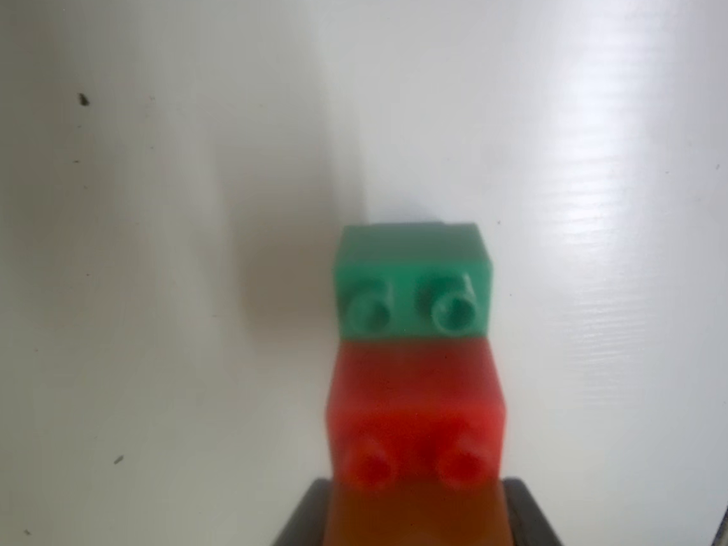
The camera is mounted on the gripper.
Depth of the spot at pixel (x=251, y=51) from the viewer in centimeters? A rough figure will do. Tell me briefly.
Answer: Roughly 15 cm.
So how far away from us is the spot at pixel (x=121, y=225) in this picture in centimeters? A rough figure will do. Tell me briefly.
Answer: Approximately 18 cm.
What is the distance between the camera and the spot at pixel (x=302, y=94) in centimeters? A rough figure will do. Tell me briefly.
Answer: Maybe 15 cm.
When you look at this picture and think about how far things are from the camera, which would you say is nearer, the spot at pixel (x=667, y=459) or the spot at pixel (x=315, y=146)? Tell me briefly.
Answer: The spot at pixel (x=315, y=146), by the look of it.
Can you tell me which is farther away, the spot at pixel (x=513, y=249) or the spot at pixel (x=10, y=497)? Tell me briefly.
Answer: The spot at pixel (x=10, y=497) is the farther one.
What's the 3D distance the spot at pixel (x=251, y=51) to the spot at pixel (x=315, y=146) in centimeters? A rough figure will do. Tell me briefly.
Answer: Looks like 4 cm.
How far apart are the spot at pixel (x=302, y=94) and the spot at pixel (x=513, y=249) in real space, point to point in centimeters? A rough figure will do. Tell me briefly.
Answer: The distance is about 10 cm.
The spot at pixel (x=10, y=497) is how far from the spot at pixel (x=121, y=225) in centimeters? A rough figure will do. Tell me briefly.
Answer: My estimate is 18 cm.
